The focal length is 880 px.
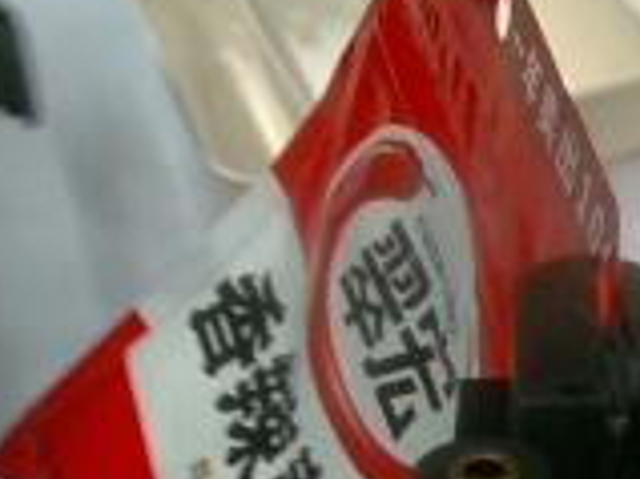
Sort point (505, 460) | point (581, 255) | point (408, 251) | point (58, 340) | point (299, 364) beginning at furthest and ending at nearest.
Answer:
point (58, 340), point (299, 364), point (408, 251), point (581, 255), point (505, 460)

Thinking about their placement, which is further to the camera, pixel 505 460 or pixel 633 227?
pixel 633 227

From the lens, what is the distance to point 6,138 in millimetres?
390

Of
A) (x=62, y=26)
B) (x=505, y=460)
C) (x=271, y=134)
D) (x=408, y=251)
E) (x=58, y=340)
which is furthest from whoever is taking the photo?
(x=62, y=26)

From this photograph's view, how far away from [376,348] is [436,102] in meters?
0.05

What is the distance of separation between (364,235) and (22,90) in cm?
8.7

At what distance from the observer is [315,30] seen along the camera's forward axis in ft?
1.33

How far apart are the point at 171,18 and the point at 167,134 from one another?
4.6cm

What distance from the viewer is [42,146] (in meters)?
0.38

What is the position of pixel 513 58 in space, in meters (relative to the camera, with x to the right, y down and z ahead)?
(0.027, -0.025, 0.120)

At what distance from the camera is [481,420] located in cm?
8.5

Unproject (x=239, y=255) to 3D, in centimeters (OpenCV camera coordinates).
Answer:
(-1.8, 0.4, 22.1)

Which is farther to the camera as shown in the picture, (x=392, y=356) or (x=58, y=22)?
(x=58, y=22)

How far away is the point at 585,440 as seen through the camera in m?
0.07

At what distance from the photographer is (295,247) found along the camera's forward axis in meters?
0.20

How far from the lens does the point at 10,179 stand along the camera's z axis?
37.3 cm

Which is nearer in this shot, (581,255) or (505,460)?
(505,460)

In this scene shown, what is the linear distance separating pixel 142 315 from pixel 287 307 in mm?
58

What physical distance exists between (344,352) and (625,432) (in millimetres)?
111

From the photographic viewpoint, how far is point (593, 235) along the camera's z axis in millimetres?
96

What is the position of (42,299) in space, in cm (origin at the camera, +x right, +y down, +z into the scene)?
(-9.3, 2.2, 32.8)

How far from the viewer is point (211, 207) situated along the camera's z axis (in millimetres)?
348

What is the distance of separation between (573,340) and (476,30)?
0.208 feet
